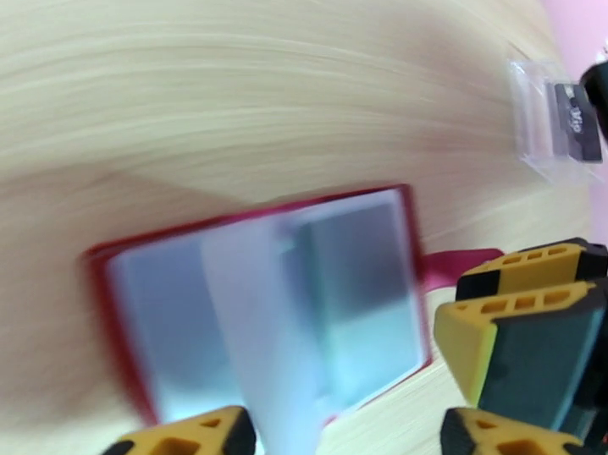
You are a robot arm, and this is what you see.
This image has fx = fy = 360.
With a left-right mirroring error, which side of the gripper would the dark card @ (577, 120) show up on in the camera image, left or right?
=> Left
Which side of the dark card @ (577, 120) would you tap to send it away from the middle of the picture, right or left?
=> Left
